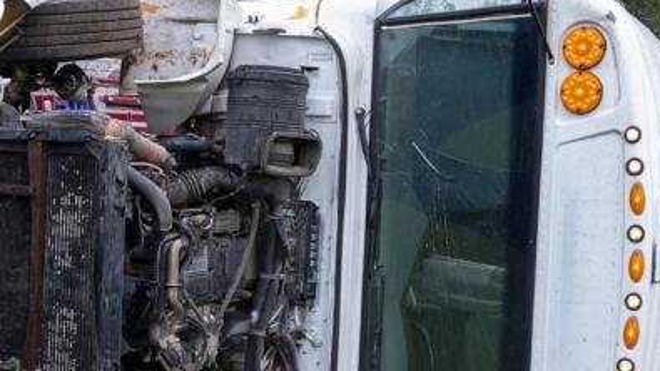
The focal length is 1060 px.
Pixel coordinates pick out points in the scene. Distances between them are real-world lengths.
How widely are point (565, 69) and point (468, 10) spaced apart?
35 centimetres

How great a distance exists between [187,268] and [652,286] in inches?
53.2

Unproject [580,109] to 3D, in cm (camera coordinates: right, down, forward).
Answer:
(73, -22, 333)

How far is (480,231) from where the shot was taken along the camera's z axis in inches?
133

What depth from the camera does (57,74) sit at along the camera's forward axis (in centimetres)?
332

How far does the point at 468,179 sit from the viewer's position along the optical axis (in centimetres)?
341

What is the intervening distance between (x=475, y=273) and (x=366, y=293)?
35cm

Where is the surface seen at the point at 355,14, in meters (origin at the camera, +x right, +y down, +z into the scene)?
(0.07, -0.56, 3.61)

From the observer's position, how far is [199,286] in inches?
127

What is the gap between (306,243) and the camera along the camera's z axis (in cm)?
353

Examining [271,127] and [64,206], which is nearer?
[64,206]

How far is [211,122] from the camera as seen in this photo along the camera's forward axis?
11.8ft

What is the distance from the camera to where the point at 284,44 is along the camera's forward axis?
11.7ft

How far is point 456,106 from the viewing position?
3.45 metres

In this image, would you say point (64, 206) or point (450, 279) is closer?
point (64, 206)

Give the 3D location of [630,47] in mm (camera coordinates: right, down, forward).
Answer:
(863, -396, 3317)

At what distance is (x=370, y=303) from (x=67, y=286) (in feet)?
3.71

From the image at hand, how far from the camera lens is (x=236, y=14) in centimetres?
352

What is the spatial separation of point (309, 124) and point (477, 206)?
0.61m

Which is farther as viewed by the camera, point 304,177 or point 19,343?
point 304,177

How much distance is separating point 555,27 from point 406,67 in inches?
18.0
